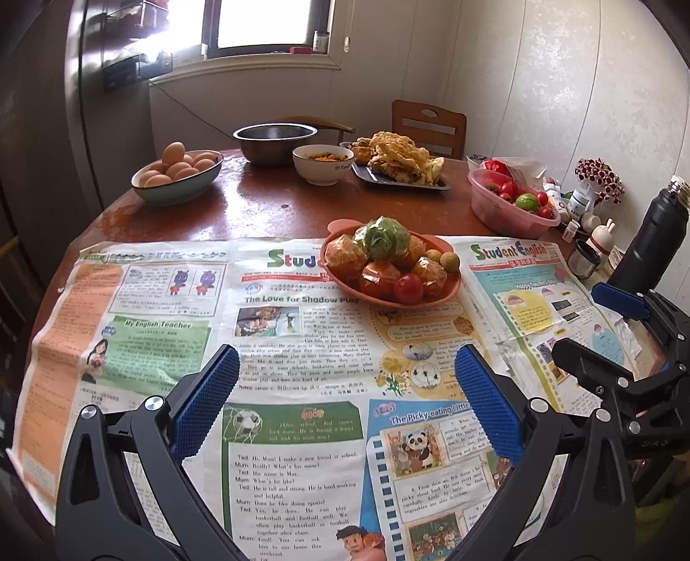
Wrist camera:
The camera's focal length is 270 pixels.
(1) How far is the spot at pixel <226, 430> from the spot at pixel <272, 289>? In centimetres, please. Return JSON.
Solution: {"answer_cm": 14.6}
(2) From the camera's point of view, which is nearer: the spot at pixel <353, 146> or the spot at pixel <259, 360>? Return JSON.
Solution: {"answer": "spot at pixel <259, 360>"}
(3) I want to know how far the spot at pixel <233, 123> is from the camera. In centimetres, please. Return JSON.
Solution: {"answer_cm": 101.5}
(4) distance camera the spot at pixel <141, 185>
In centimetres, please. Return JSON.
Solution: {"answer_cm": 34.2}
(5) Depth to the spot at pixel <381, 398>, please. In centimetres, please. Return JSON.
Solution: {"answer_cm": 19.7}
(6) Find the distance between the spot at pixel <226, 430> and the camera. In centimetres, please. Return JSON.
Solution: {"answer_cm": 16.0}
(7) How far does the camera sit from the spot at pixel <272, 289>? In centimetres, please. Return JSON.
Solution: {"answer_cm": 26.5}
